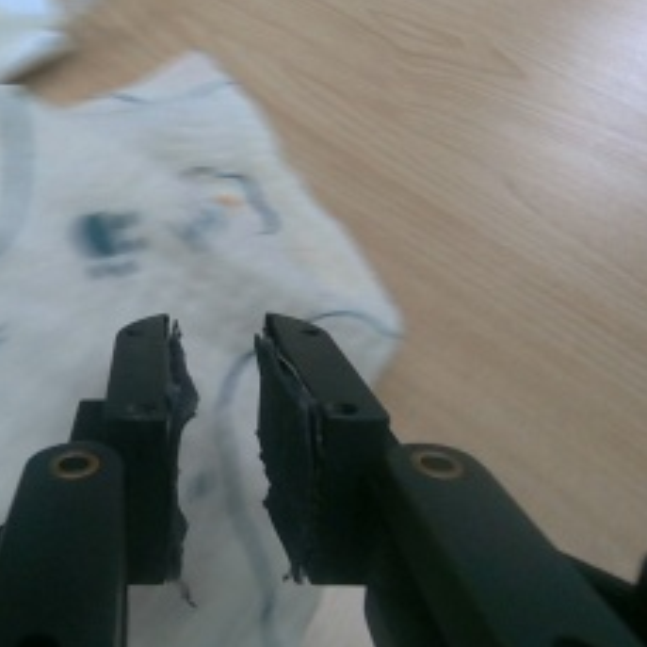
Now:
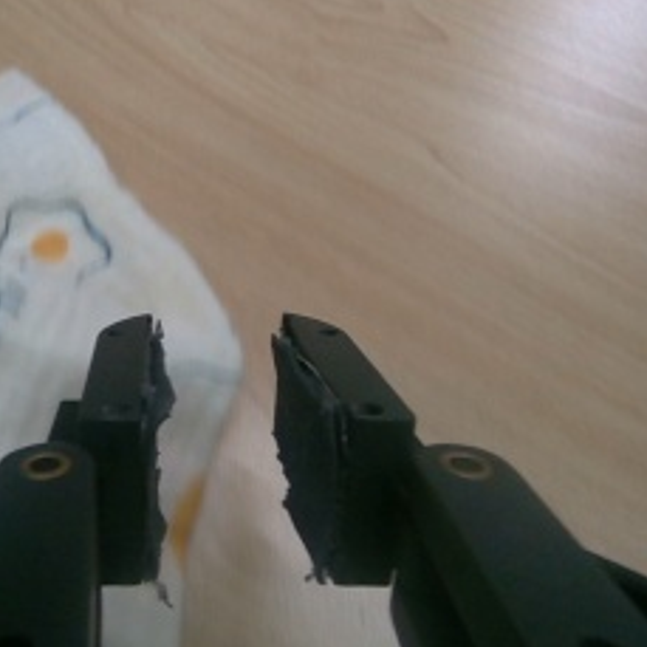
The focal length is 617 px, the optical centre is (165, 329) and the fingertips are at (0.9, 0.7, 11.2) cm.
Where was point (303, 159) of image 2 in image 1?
[383, 187]
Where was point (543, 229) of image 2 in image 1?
[619, 266]
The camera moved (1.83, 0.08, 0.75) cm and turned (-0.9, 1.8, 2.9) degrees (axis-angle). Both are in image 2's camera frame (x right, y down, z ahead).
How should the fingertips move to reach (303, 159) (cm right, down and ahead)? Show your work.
Match in image 1: (383, 187)
Lens distortion: small
Without the rotation = (383, 187) rotated by (0.9, -1.8, -2.9) degrees = (355, 168)
Parallax in x = 355 - 303 = 52 px
Pixels from centre = 355 - 165 = 190 px
Depth = (focal length * move right - pixels from centre * move ahead) / parallax = (617 * 1.83 - 190 * 0.75) / 52 = (1129.11 - 142.5) / 52 = 986.61 / 52 = 19.0 cm
Right of the camera = (x - centre x) * depth / focal length = (303 - 165) * 19.0 / 617 = 4.2 cm
Down from the camera = (y - centre y) * depth / focal length = (159 - 329) * 19.0 / 617 = -5.2 cm
From the fingertips = (right, down, depth) - fingertips = (4.2, -5.2, 19.0) - (0.9, 0.7, 11.2) = (3.3, -5.9, 7.8) cm
Between the fingers? no
